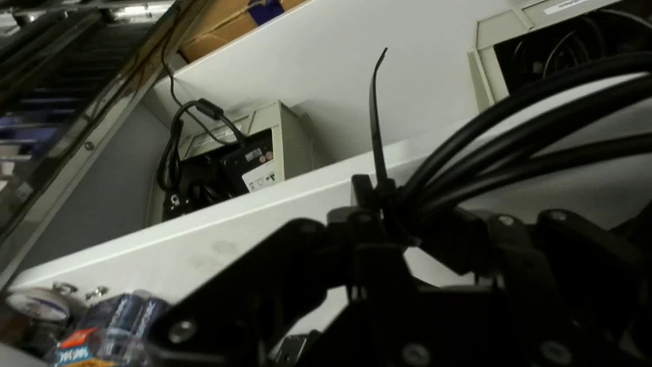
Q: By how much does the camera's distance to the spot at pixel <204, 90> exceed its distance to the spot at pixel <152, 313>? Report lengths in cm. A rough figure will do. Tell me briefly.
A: Roughly 25 centimeters farther from the camera.
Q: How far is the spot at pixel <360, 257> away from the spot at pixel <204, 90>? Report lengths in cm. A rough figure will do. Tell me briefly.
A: Best guess: 50 centimeters.
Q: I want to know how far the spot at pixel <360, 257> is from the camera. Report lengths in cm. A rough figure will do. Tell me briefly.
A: Maybe 10 centimeters.
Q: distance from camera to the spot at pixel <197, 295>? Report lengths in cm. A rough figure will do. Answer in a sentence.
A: I'd estimate 9 centimeters.
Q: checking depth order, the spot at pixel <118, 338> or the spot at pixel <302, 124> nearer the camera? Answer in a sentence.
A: The spot at pixel <118, 338> is the nearer one.
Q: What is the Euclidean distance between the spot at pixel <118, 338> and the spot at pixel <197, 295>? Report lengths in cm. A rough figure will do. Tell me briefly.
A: Estimated: 23 centimeters.
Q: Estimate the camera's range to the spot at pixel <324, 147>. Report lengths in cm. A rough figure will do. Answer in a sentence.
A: It's 58 centimeters away.
